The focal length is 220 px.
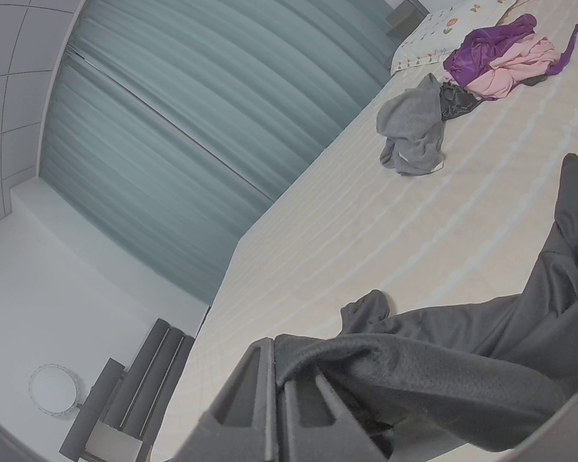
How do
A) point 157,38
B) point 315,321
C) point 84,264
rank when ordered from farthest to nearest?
point 84,264, point 157,38, point 315,321

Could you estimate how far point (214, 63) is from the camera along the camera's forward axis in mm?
1272

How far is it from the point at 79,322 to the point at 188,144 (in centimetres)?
215.7

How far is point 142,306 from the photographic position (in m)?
1.988

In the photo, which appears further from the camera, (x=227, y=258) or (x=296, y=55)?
(x=227, y=258)

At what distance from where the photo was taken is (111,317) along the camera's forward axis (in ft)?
6.247

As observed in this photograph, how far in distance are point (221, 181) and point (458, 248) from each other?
67.67 inches

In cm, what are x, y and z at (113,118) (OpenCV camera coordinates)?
(-150.8, -98.5, 144.0)

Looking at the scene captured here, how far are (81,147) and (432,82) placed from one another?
8.922ft

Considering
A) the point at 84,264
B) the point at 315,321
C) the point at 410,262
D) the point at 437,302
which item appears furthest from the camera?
the point at 84,264

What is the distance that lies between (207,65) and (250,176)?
902mm

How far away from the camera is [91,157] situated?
1624 mm

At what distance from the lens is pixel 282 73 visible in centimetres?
131.1

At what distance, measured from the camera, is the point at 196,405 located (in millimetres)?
513

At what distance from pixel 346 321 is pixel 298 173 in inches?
58.31

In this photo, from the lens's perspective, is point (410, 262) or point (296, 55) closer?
point (410, 262)

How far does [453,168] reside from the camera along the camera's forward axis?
13.81 inches

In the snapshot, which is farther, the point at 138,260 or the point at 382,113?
the point at 138,260

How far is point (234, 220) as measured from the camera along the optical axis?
1.921m

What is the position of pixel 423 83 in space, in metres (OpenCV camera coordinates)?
(0.351, -0.372, 0.457)

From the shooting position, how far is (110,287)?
188.1 cm

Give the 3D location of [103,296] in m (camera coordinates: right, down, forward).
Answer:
(-2.094, 0.764, 1.965)

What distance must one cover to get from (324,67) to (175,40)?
3.602ft
